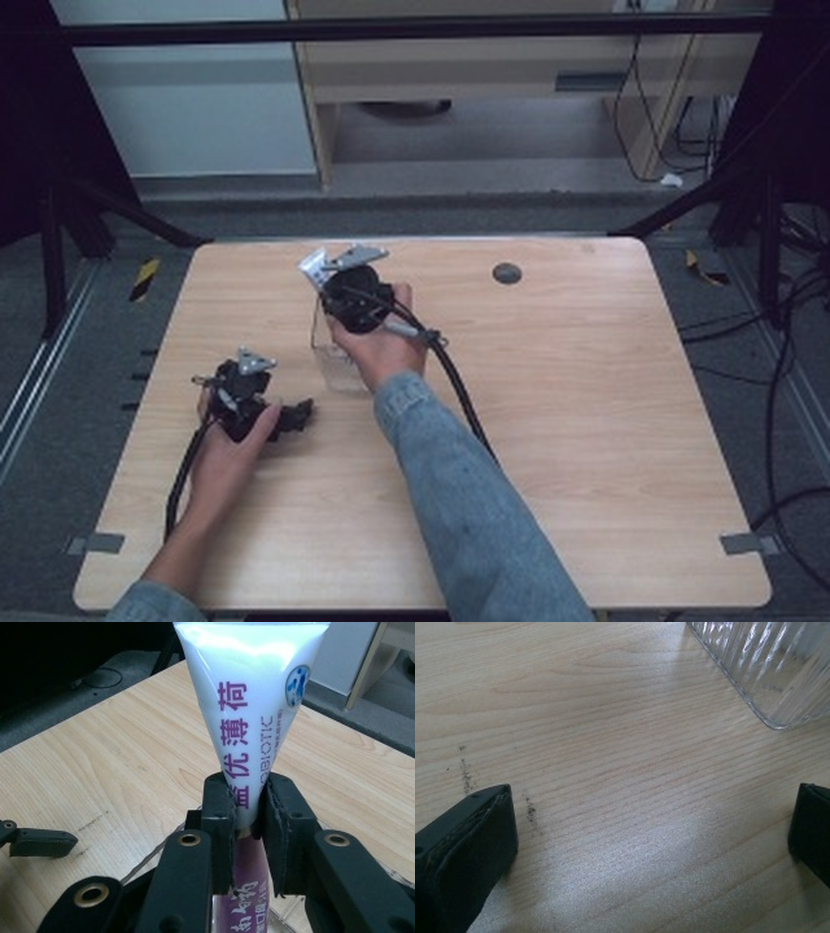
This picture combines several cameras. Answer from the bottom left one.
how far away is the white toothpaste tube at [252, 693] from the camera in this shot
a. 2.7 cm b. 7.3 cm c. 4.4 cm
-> b. 7.3 cm
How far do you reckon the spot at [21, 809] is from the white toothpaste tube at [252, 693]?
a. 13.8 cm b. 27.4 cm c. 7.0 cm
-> b. 27.4 cm
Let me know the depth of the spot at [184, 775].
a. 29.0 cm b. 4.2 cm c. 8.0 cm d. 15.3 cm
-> a. 29.0 cm
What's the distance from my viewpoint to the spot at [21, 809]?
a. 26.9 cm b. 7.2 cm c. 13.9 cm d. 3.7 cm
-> a. 26.9 cm
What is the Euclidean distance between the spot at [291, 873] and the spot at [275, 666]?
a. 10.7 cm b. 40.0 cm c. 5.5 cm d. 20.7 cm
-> c. 5.5 cm
